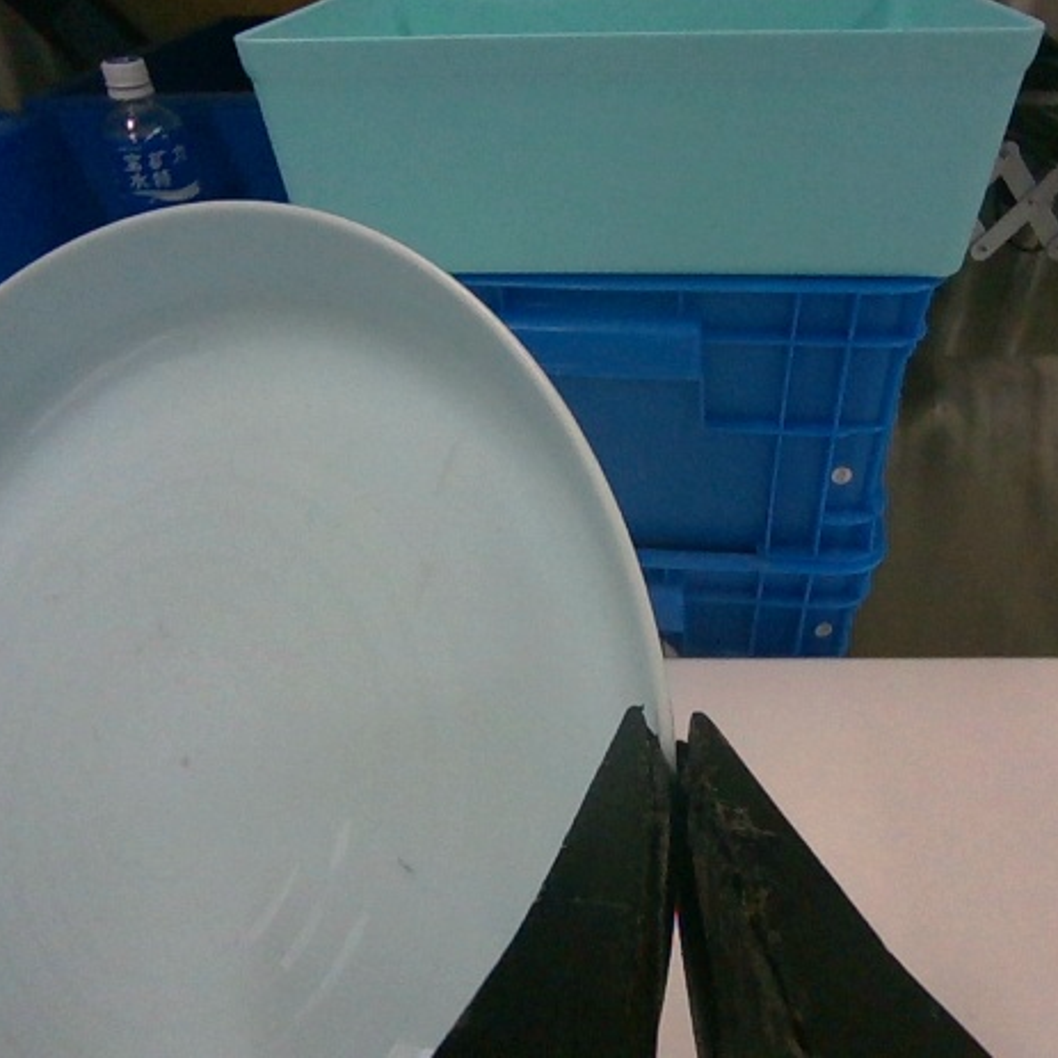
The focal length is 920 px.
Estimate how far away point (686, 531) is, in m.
0.50
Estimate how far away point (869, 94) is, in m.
0.36
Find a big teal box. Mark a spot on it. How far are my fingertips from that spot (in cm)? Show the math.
Where the fingertips would meet: pixel (658, 737), depth ~ 10.1 cm
Big teal box: pixel (684, 119), depth ~ 36.8 cm
Forward = object depth - fingertip depth = 36.8 - 10.1 = 26.7 cm
Right of the fingertips ~ 3.4 cm
Down from the fingertips ~ -18.8 cm
Straight-line distance = sqrt(forward**2 + right**2 + down**2) = sqrt(26.7**2 + 3.4**2 + (-18.8)**2) = 32.8 cm
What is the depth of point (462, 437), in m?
0.13
